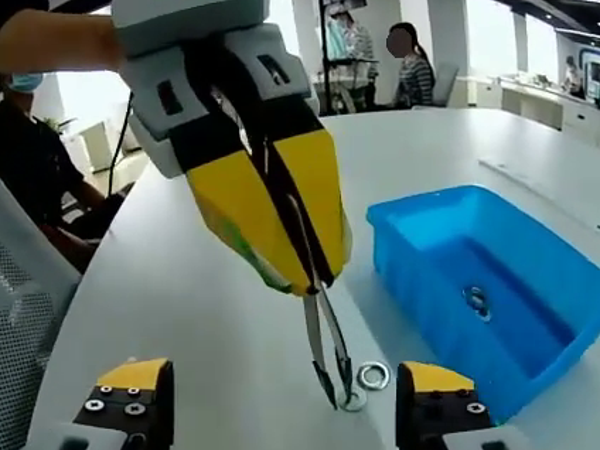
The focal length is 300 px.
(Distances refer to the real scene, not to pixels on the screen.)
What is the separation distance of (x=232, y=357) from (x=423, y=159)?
0.409 meters

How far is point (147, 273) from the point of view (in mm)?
253

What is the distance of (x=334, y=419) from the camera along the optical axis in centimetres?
13.1

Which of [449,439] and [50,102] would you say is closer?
[449,439]

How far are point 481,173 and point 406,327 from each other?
1.055ft

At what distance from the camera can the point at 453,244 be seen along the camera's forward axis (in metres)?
0.242

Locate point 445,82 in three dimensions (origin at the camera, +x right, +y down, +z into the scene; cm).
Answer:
(111.0, -108.2, 190.3)

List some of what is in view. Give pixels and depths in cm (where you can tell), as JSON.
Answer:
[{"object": "tweezers", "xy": [320, 343]}, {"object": "washer", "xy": [371, 375], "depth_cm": 15.2}]

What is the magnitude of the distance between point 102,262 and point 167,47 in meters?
0.256

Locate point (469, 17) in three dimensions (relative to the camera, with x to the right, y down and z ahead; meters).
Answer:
(2.816, -3.411, 3.449)

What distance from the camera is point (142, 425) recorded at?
82 mm

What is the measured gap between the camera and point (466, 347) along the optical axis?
0.124 m

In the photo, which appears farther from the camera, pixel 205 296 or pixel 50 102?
pixel 50 102

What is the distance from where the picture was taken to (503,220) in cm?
20.8

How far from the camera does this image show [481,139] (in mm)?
538

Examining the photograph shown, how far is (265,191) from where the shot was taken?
0.086 metres

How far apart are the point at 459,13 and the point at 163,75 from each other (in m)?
4.909

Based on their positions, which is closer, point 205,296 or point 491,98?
point 205,296
